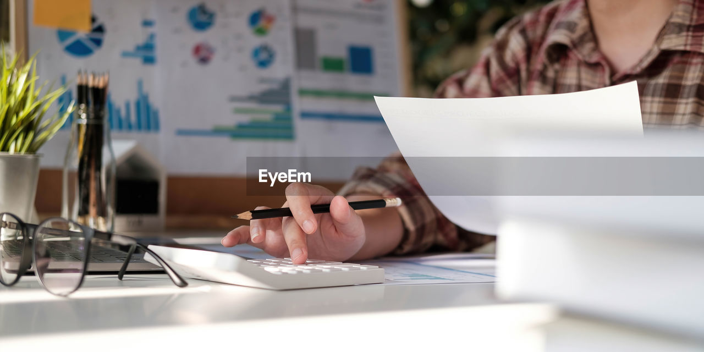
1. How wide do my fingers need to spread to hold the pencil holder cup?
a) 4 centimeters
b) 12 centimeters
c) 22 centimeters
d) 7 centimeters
d
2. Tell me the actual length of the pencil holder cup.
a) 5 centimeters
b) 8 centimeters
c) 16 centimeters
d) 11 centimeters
c
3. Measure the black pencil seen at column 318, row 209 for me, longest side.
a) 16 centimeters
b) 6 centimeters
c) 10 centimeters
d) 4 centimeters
a
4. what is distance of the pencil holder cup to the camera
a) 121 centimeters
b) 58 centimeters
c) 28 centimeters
a
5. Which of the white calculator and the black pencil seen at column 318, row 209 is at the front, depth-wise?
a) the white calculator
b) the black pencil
a
